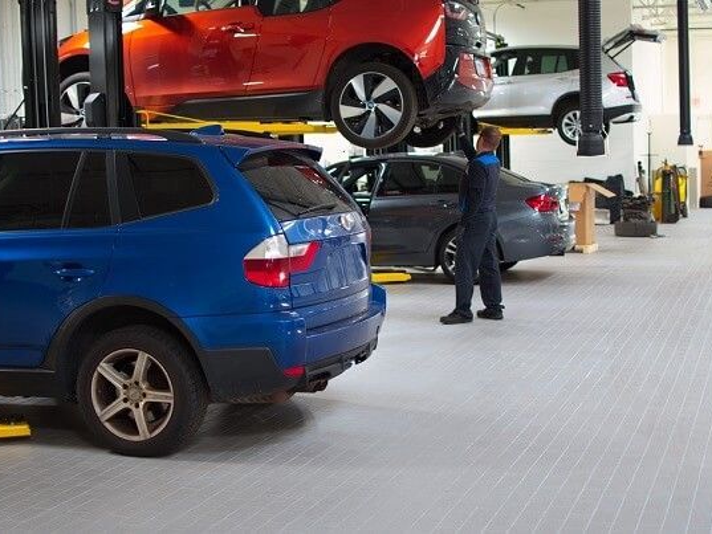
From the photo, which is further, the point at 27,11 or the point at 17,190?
the point at 27,11

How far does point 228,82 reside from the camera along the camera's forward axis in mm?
8854

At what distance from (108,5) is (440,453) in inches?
191

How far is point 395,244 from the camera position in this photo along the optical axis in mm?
11585

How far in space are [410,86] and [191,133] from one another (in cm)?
353

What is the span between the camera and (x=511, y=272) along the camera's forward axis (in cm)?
1303

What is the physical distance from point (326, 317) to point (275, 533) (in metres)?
1.26

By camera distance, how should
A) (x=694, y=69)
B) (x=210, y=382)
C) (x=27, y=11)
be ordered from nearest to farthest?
(x=210, y=382) < (x=27, y=11) < (x=694, y=69)

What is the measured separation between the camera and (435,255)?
1148 centimetres

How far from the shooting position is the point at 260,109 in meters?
8.83

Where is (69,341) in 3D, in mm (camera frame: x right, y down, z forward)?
(-1350, 350, 4987)

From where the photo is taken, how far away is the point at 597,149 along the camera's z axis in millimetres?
11739

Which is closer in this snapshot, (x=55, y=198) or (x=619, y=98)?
(x=55, y=198)

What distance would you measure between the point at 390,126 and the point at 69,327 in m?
4.23

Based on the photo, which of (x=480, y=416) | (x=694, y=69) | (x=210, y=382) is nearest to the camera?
(x=210, y=382)

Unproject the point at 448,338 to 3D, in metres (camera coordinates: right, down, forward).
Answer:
(0.72, 0.56, 8.28)

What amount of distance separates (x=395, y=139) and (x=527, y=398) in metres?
2.99

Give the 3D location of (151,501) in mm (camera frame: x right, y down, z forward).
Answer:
(-844, 970, 4376)

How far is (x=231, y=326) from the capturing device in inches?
187

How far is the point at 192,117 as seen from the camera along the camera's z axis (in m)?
9.14

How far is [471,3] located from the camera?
913 cm

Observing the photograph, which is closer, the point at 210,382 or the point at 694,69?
the point at 210,382

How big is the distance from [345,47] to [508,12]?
1717 centimetres
